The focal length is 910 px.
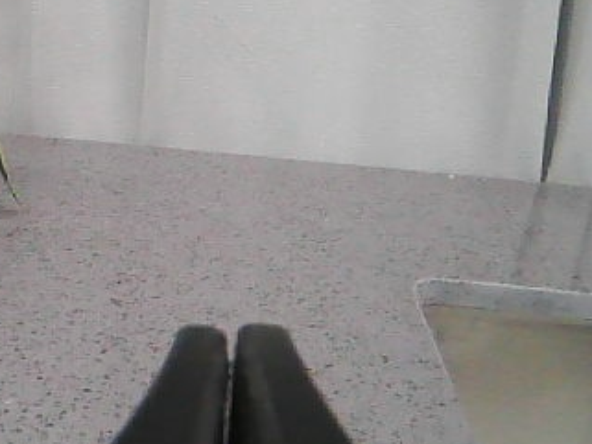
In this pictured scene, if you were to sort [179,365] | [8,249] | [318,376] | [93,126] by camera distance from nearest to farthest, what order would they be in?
[179,365]
[318,376]
[8,249]
[93,126]

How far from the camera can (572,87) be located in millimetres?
636

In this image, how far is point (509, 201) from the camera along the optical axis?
0.58 meters

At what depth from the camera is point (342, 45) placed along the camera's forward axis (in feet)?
2.00

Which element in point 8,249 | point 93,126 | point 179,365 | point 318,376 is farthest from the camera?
point 93,126

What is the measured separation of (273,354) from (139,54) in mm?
503

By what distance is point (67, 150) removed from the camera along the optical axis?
23.70 inches

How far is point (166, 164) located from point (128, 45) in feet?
0.29

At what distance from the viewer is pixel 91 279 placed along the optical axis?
42.8 centimetres

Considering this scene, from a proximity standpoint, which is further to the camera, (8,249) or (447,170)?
(447,170)

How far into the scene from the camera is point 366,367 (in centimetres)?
37.9

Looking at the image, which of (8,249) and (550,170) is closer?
(8,249)

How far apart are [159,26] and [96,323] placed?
0.26 metres

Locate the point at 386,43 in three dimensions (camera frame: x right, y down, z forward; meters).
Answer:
(0.061, -0.121, 0.612)

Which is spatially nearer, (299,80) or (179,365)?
(179,365)

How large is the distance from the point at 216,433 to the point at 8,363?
0.975 ft

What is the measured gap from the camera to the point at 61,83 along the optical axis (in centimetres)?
59.9

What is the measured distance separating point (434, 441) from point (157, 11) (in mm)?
349

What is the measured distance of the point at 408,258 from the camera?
475mm

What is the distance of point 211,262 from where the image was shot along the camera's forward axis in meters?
0.45

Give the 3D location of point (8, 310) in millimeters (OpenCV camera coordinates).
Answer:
(-128, 40, 398)

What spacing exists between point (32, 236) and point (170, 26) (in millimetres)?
192

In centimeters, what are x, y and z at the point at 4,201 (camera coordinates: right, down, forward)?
(-17.0, -1.1, 51.5)
